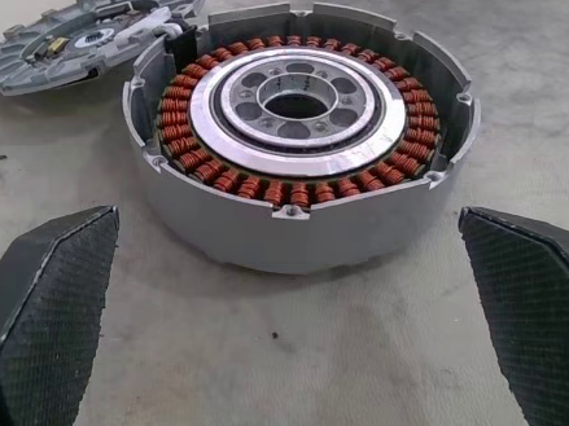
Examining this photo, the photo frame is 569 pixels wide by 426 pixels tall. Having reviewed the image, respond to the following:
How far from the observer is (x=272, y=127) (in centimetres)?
12.8

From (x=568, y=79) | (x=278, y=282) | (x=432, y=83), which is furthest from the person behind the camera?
(x=568, y=79)

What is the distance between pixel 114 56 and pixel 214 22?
33 mm

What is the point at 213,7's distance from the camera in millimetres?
208

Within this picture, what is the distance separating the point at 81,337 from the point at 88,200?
2.32 inches

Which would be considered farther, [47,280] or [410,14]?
[410,14]

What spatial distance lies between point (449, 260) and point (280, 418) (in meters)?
0.057

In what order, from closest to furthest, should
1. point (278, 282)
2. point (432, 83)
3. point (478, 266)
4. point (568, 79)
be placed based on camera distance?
point (478, 266), point (278, 282), point (432, 83), point (568, 79)

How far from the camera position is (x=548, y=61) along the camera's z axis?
0.622 ft

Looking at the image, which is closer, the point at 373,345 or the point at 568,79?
the point at 373,345

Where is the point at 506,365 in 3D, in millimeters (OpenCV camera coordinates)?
(37, 25, 89)

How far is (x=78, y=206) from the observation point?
0.434 ft

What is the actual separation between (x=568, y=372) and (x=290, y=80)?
100 mm

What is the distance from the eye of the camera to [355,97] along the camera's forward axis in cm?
13.8

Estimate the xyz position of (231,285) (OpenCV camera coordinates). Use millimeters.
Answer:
(-13, 17, 120)

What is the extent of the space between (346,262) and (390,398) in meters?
0.030

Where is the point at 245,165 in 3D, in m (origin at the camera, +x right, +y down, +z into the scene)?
(-0.009, -0.011, 0.119)

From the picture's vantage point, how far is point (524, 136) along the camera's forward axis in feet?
0.525

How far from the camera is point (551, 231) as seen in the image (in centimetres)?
8.0

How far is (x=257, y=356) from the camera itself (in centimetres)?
10.9

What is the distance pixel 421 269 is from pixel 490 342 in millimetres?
22

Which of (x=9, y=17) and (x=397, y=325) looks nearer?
(x=397, y=325)

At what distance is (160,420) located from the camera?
0.099 metres
